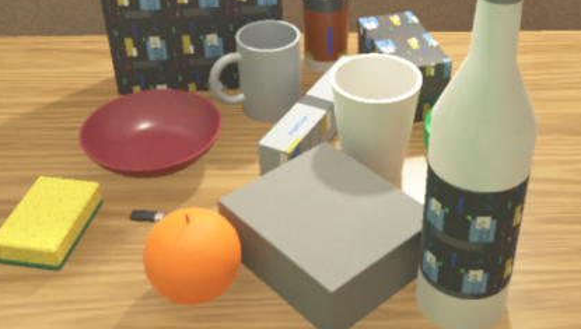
**Question:** The bowl seen at (150,132) is how far from the camera (inches)? Roughly is fine. Digits only.
**Answer:** 34

**Question:** Estimate depth: the bottle seen at (325,4). (Unit: inches) Roughly is fine. Digits only.
**Answer:** 36

**Question:** Determine whether the mug seen at (263,70) is located at a distance greater than 80in from the camera.
**Answer:** nope

**Question:** What depth does the camera see the spot at pixel (352,118) at (inches)? Roughly is fine. Digits only.
**Answer:** 29

